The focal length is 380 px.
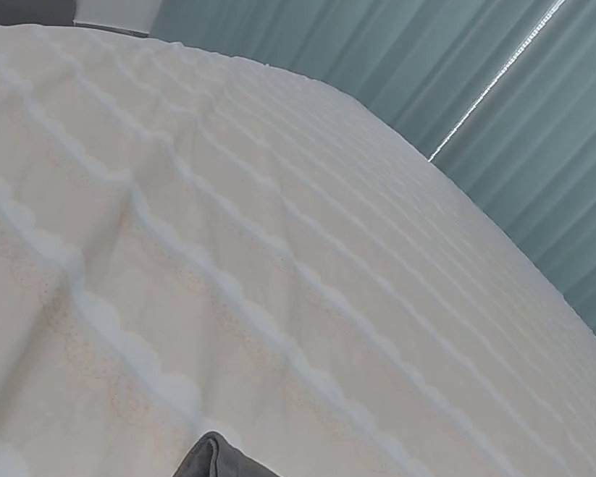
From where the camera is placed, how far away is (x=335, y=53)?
162.5 cm

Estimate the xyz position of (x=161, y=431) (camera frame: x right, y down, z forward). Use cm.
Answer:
(-5.8, 8.0, 13.7)

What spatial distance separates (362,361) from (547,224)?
1.443 m

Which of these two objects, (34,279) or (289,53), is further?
(289,53)

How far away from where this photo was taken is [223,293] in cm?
22.0

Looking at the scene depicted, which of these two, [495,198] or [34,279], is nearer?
[34,279]

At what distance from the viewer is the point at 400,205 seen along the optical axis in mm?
580

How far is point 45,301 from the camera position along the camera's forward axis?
146 mm

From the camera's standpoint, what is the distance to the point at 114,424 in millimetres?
129

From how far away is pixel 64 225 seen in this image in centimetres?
19.1

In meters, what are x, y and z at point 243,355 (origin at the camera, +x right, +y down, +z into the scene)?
(-0.029, 0.062, 0.194)

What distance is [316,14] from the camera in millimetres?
1622

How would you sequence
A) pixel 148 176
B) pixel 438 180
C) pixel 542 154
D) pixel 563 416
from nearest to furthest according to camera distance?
1. pixel 148 176
2. pixel 563 416
3. pixel 438 180
4. pixel 542 154

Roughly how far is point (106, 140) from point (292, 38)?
1664 millimetres

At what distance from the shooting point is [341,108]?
0.933 metres

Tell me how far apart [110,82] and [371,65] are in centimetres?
142.2

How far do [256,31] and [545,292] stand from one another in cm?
167.5

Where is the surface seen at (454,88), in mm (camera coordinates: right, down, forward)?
(611, -605, 1424)

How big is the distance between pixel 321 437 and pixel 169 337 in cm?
9.6

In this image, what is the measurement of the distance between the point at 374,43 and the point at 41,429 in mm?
1737

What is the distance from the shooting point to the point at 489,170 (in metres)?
1.418

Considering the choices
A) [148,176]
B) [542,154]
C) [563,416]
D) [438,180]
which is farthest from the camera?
[542,154]
